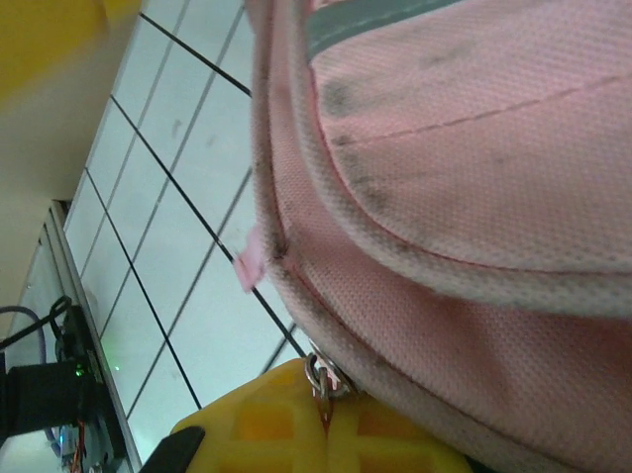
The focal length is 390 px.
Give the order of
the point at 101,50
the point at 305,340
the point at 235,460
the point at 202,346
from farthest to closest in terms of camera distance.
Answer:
the point at 101,50
the point at 202,346
the point at 305,340
the point at 235,460

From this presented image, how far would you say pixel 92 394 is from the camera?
1.257 feet

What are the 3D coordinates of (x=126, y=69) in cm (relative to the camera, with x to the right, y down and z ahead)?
(-21.9, -19.2, 44.8)

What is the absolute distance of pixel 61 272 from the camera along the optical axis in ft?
1.672

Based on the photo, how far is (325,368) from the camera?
0.084 meters

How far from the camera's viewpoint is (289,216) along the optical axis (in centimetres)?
9.2

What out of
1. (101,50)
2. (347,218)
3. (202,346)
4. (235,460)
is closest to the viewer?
(235,460)

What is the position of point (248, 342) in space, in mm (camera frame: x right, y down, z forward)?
(-44, 68, 250)

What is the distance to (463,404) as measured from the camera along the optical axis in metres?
0.063

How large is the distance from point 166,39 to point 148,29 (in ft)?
0.185

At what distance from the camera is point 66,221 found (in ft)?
1.709

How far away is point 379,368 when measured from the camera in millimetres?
70

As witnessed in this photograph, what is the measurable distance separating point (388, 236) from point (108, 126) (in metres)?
0.484

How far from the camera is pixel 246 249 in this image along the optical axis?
262 millimetres

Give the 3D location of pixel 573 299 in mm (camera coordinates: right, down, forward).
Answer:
(38, 9, 57)

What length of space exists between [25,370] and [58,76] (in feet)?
1.173

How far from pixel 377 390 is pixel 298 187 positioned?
4.9 cm

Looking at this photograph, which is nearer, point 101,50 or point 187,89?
point 187,89

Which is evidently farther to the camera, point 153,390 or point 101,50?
point 101,50

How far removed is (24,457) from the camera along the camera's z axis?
51.5cm

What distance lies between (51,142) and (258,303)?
0.469m

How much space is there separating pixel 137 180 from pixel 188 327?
0.176 m

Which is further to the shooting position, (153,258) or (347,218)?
(153,258)
